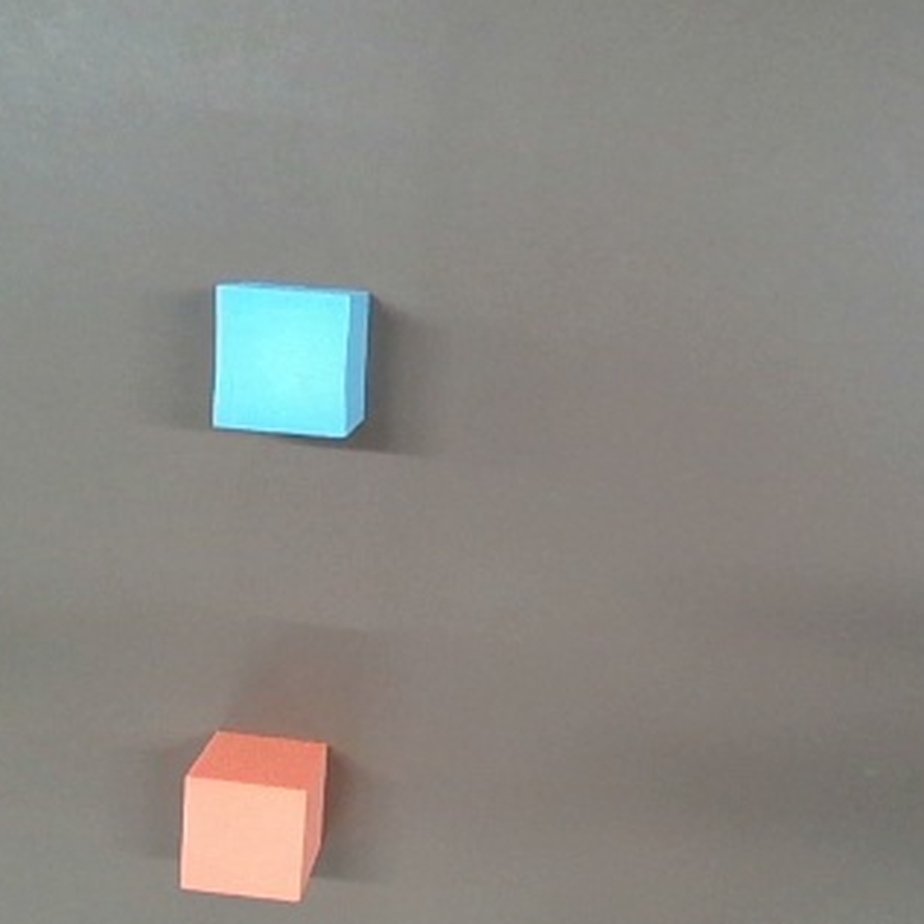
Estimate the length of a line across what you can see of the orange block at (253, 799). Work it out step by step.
Physical size ≈ 8.3 cm
Endpoints: (246, 897), (259, 734)
Size in pixels = sqrt((259 - 246)^2 + (897 - 734)^2) = 164 px
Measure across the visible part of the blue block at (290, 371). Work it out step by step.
Physical size ≈ 6.2 cm
Endpoints: (289, 432), (293, 286)
Size in pixels = sqrt((293 - 289)^2 + (432 - 286)^2) = 146 px
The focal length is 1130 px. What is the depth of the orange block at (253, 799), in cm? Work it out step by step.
Distance from the camera = focal length * physical size / size in pixels = 1130 * 8.3 / 164 = 57.2 cm
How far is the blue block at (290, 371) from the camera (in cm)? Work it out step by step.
Distance from the camera = focal length * physical size / size in pixels = 1130 * 6.2 / 146 = 48.0 cm
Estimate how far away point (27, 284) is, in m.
0.538
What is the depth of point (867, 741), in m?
0.605
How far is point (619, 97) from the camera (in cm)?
51.7
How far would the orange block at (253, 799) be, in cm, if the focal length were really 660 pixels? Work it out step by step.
Distance from the camera = focal length * physical size / size in pixels = 660 * 8.3 / 164 = 33.4 cm
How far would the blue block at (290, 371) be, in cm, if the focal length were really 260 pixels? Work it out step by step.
Distance from the camera = focal length * physical size / size in pixels = 260 * 6.2 / 146 = 11.0 cm
